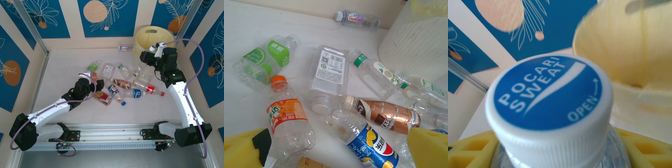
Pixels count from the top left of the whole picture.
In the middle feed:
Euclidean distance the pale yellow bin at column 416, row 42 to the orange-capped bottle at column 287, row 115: 34.7 cm.
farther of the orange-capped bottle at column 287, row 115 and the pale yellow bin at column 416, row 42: The pale yellow bin.
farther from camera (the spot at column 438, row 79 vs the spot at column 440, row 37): The spot at column 438, row 79.
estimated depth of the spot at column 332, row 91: 27.2 cm.
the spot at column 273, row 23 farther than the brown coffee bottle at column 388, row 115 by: 12.2 cm.
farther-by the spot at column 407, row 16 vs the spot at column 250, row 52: 8.8 cm.
